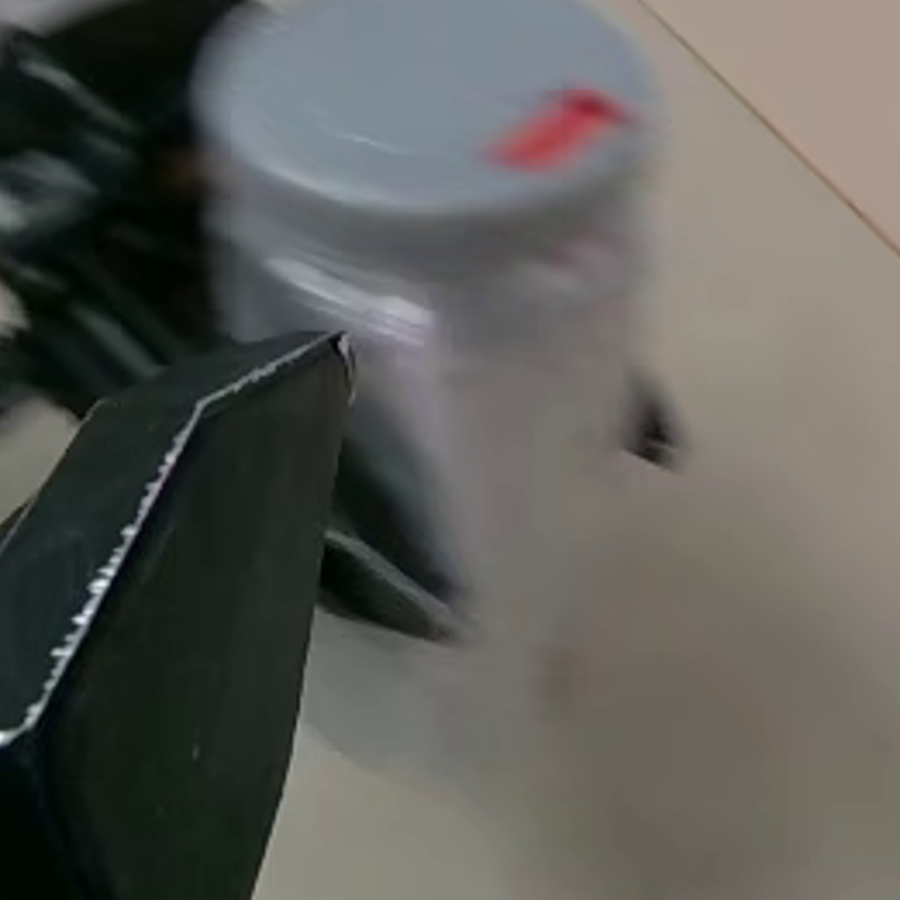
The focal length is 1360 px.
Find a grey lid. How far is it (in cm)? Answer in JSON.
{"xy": [422, 118], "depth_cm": 15.0}
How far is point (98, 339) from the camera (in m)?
0.196
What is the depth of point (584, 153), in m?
0.147
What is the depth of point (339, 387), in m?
0.101
